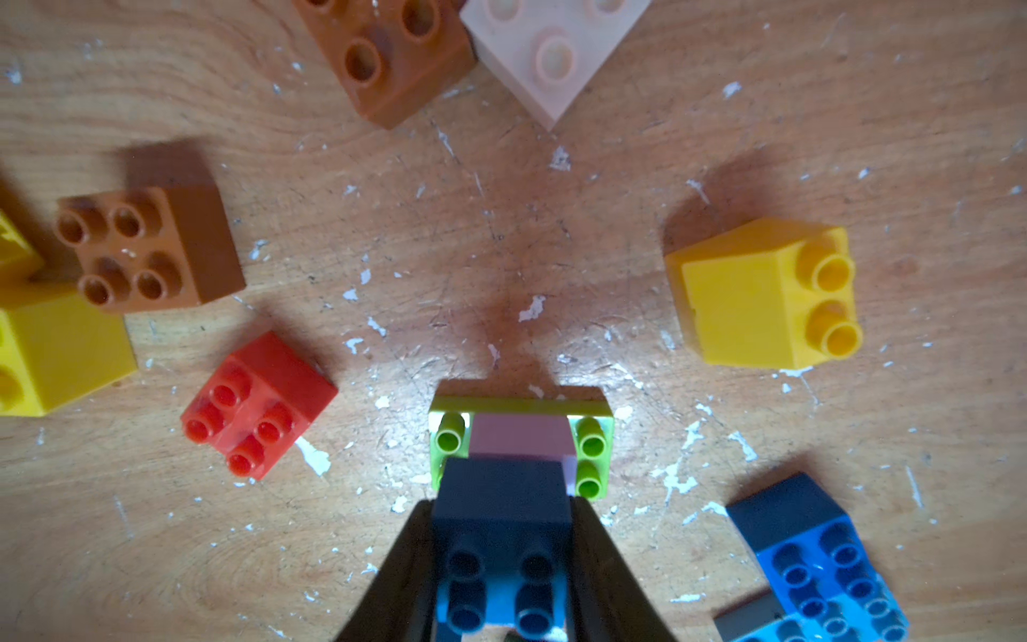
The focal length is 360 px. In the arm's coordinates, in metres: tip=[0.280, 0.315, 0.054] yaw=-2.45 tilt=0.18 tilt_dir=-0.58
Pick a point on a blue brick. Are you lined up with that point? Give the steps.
Blue brick: at (502, 517)
Going straight down, the gripper lands at: (504, 518)
Gap right in the image ≈ 0.000 m
Gap up in the image ≈ 0.018 m
Image right, in the arm's axes = (cos(yaw), sin(yaw)) = (cos(-2.45), sin(-2.45)) = (-0.770, -0.638)
Image up, in the arm's axes = (-sin(yaw), cos(yaw)) = (0.638, -0.770)
Move = gap right × image right + gap up × image up = 0.000 × (-0.770, -0.638) + 0.018 × (0.638, -0.770) = (0.011, -0.014) m
New position = tip + move = (0.280, 0.315) + (0.011, -0.014) = (0.291, 0.301) m
Length of the move = √(0.011² + (-0.014)²) = 0.018 m
Lined up (within 0.02 m)? 0.018 < 0.02, so yes
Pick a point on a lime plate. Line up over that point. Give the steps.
Lime plate: at (592, 444)
Going straight down, the gripper lands at: (504, 518)
Gap right in the image ≈ 0.028 m
Gap up in the image ≈ 0.000 m
Image right, in the arm's axes = (cos(yaw), sin(yaw)) = (cos(-2.45), sin(-2.45)) = (-0.770, -0.638)
Image up, in the arm's axes = (-sin(yaw), cos(yaw)) = (0.638, -0.770)
Move = gap right × image right + gap up × image up = 0.028 × (-0.770, -0.638) + 0.000 × (0.638, -0.770) = (-0.022, -0.018) m
New position = tip + move = (0.280, 0.315) + (-0.022, -0.018) = (0.258, 0.297) m
Length of the move = √((-0.022)² + (-0.018)²) = 0.028 m
Lined up before moving (within 0.02 m)? 0.028 ≥ 0.02, so no
